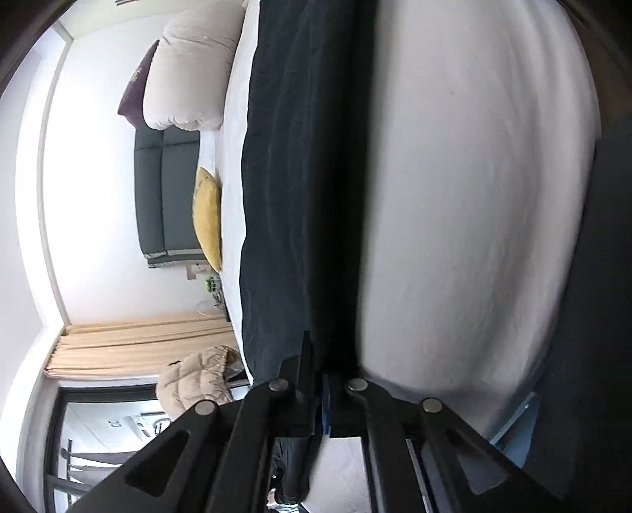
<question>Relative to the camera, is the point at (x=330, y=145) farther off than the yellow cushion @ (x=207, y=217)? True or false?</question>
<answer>false</answer>
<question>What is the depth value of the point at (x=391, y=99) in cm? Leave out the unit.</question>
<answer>7.0</answer>
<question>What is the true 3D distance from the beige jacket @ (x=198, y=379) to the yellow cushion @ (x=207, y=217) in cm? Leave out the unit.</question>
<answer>110.3</answer>
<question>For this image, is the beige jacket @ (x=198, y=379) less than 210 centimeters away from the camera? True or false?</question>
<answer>true</answer>
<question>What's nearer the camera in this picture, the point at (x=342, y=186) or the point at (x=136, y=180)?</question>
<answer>point at (x=342, y=186)</answer>
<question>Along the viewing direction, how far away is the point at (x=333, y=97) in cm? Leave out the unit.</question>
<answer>8.2</answer>
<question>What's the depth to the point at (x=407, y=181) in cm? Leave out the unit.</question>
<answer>7.4</answer>
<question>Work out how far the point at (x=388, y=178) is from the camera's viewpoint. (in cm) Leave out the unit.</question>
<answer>8.1</answer>
